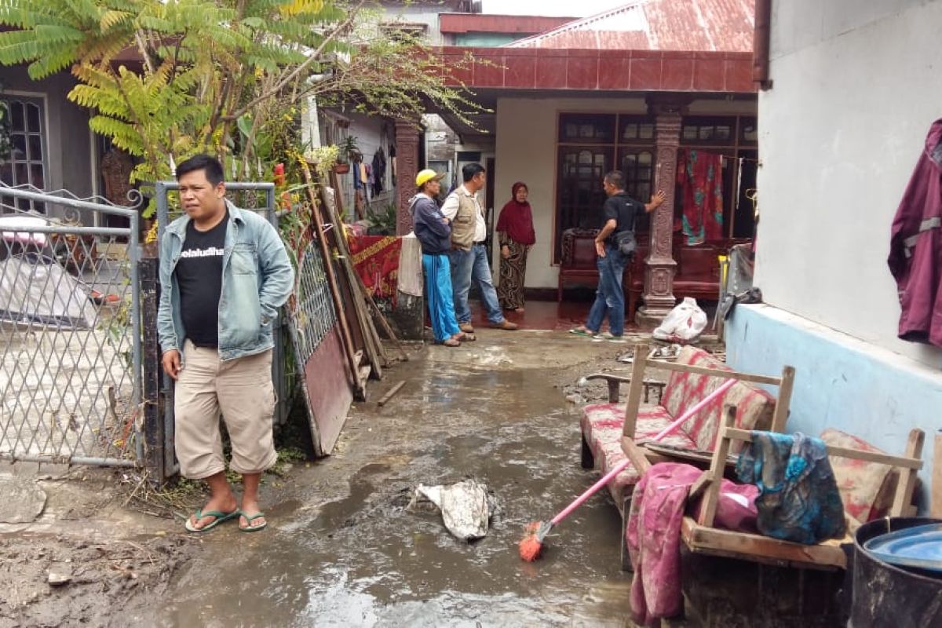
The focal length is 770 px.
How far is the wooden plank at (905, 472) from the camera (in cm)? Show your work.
Endpoints: (916, 427), (899, 516)
Actual size ≈ 33.8 cm
Apparent size = √((916 - 899)² + (516 - 427)²) = 91 px
Depth = focal length × actual size / apparent size = 770 × 33.8 / 91 = 286.0 cm
